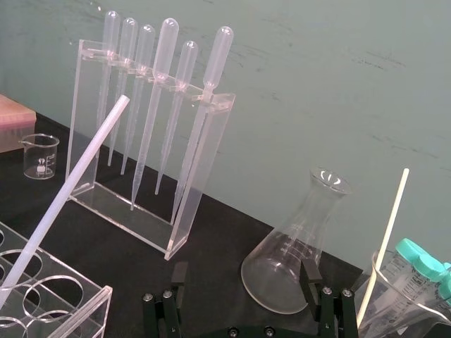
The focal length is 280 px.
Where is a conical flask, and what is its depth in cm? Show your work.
Location: (271, 267)
Opposite edges: (265, 307), (319, 167)
Size in the image = √((319 - 265)² + (307 - 167)²) = 150 px
Actual size ≈ 15.5 cm
Depth = focal length · actual size / size in the image = 280 · 15.5 / 150 = 28.9 cm
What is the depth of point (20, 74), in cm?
86.2
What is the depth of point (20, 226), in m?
0.285
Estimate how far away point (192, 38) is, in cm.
64.6
